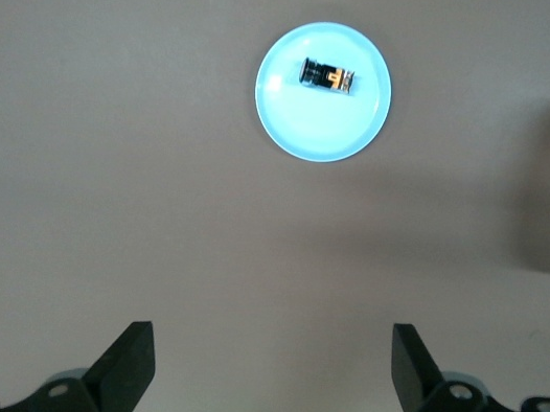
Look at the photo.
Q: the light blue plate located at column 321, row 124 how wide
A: ~186 mm
